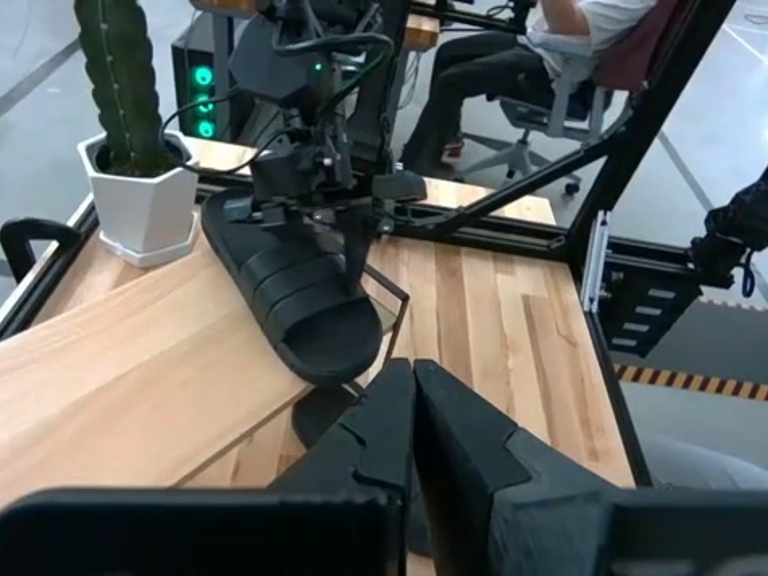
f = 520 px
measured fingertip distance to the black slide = 35.2cm
